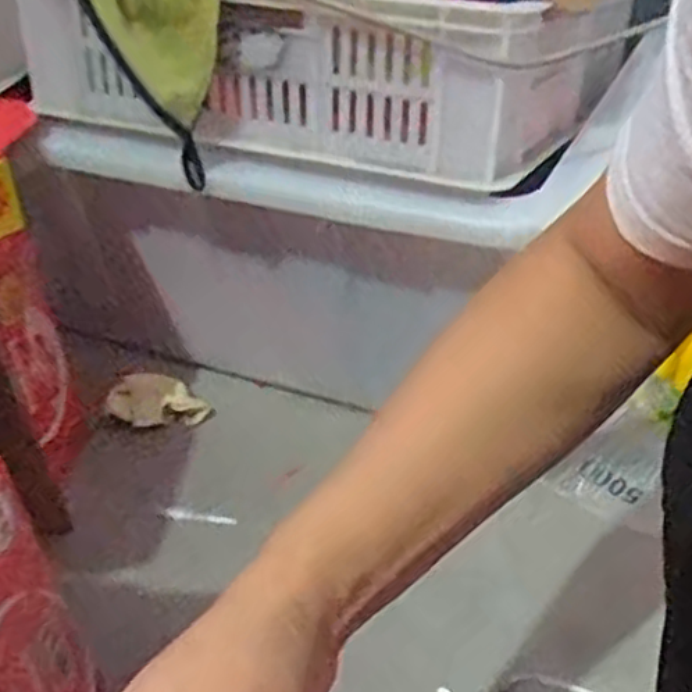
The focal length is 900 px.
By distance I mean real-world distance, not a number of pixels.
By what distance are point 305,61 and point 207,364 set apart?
0.377 m

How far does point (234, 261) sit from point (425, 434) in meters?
0.489

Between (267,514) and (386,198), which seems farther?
(267,514)

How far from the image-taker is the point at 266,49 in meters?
0.650

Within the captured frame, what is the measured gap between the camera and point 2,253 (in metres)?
0.702

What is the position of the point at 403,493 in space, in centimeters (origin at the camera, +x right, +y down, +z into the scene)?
(2.3, 5.9, 35.5)

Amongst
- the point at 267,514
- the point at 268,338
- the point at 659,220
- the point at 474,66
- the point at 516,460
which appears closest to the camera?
the point at 659,220

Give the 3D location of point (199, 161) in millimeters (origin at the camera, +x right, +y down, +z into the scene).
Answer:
(-104, -133, 680)

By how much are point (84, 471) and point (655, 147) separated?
2.092ft

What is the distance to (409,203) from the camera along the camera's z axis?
63.1cm

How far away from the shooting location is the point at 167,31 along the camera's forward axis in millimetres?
628

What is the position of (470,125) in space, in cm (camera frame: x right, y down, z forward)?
(8.4, -14.5, 60.3)

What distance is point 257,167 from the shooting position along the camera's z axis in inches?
26.92

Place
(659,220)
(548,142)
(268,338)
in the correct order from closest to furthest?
(659,220) → (548,142) → (268,338)

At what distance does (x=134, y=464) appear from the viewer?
0.842 m

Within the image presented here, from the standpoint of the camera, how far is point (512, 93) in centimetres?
60.6

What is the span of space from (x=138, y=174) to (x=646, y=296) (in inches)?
19.41

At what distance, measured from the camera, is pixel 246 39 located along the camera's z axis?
650 mm

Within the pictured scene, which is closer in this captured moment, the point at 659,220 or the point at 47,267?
the point at 659,220

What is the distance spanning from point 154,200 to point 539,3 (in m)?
0.349

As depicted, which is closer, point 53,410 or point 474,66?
point 474,66

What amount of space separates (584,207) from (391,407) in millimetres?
127

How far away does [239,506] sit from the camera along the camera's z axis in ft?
2.652
